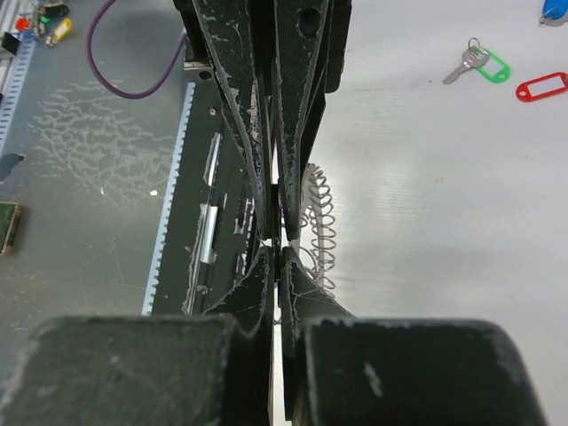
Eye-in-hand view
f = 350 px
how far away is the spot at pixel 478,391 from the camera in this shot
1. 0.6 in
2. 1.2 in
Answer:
2.
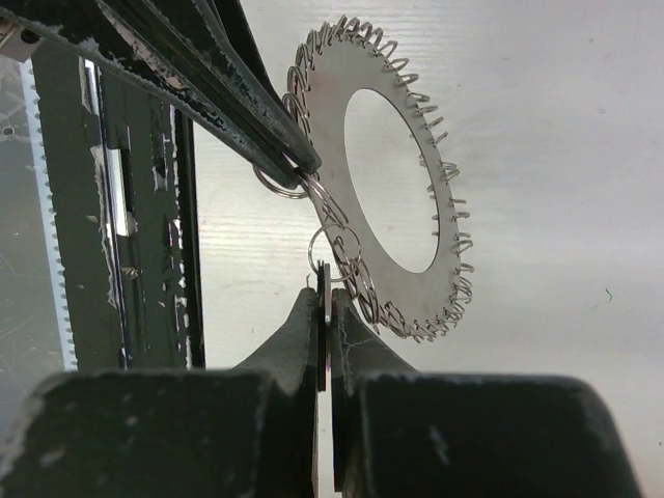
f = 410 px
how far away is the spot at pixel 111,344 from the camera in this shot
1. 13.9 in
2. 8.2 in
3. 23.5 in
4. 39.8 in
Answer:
1.
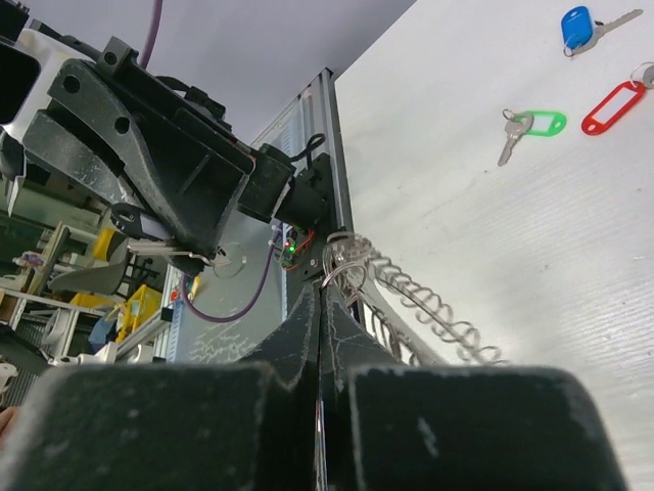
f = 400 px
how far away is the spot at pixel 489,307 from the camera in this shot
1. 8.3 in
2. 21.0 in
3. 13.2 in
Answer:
3.
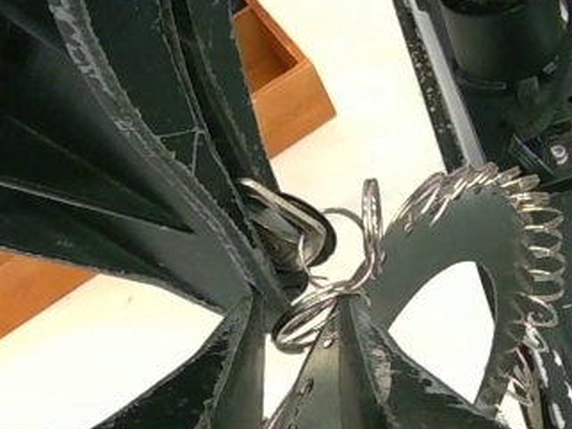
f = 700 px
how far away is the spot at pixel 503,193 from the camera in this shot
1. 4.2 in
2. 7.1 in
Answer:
2.
